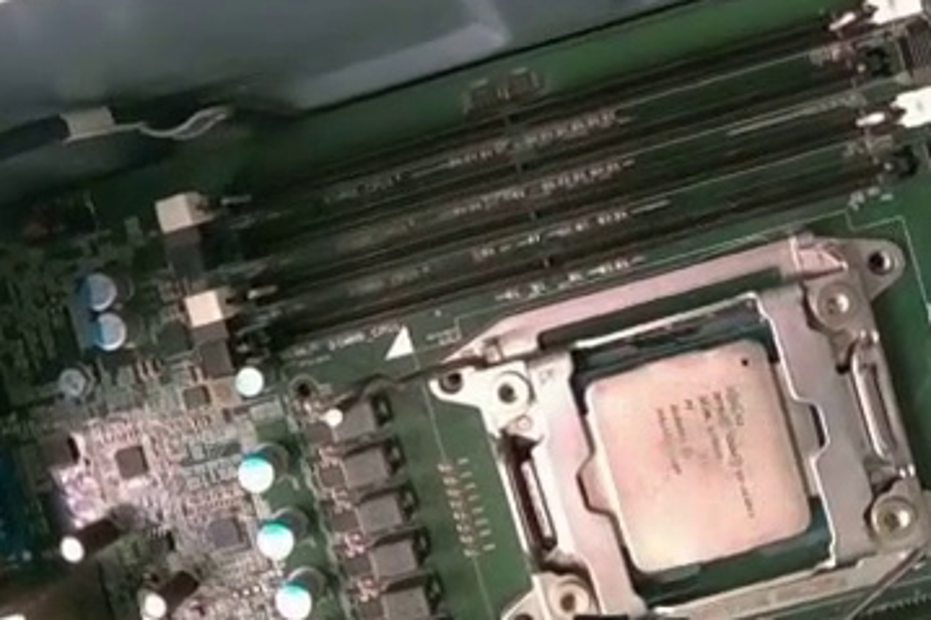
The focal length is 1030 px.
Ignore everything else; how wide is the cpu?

0.040 m

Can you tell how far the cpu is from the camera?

0.210 m

